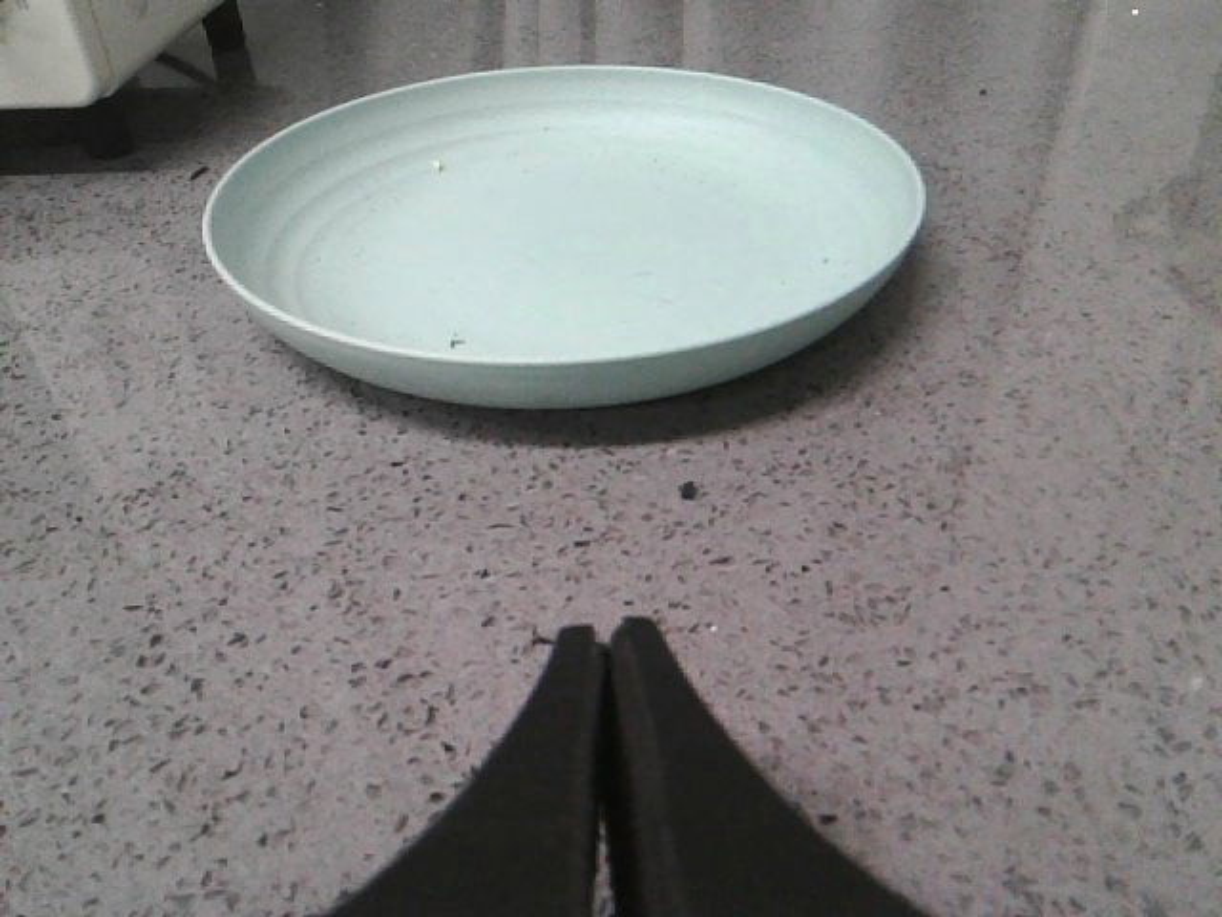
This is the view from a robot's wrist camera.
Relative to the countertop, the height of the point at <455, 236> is zero millimetres.
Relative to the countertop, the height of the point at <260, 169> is twenty-four millimetres.
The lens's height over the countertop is one hundred thirty-three millimetres.
